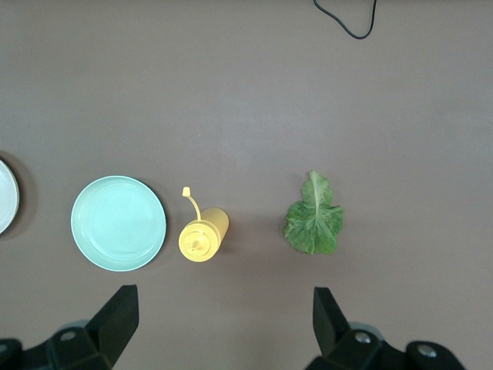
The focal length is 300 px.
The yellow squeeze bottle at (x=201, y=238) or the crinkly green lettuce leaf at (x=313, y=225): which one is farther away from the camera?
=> The crinkly green lettuce leaf.
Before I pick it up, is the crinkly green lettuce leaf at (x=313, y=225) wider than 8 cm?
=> Yes.
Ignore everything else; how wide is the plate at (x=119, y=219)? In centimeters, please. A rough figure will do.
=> 20 cm.
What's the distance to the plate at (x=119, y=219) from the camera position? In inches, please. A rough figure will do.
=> 25 in.
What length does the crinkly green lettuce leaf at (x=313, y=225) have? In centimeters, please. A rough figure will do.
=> 16 cm.
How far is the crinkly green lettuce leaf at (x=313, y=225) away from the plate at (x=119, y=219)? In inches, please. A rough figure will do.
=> 16 in.
